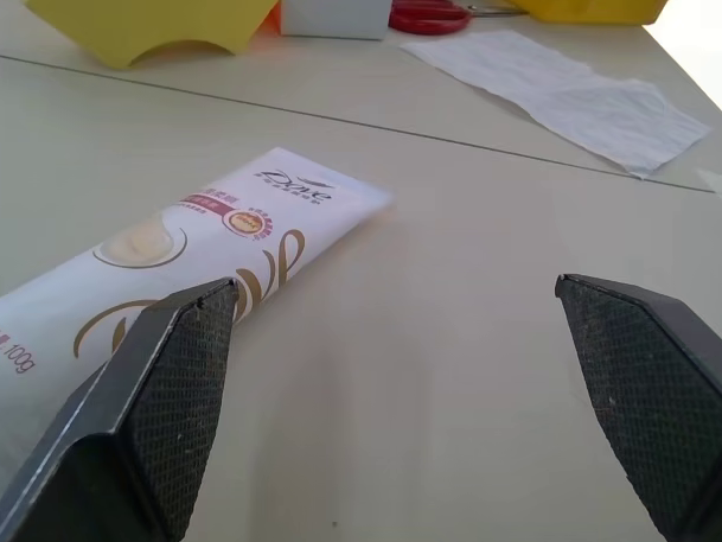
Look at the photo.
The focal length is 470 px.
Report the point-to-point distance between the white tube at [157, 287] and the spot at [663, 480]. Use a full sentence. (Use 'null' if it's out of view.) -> The segment joining the white tube at [157, 287] and the spot at [663, 480] has a length of 11.1 centimetres.
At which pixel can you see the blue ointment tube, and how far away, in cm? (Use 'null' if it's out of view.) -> null
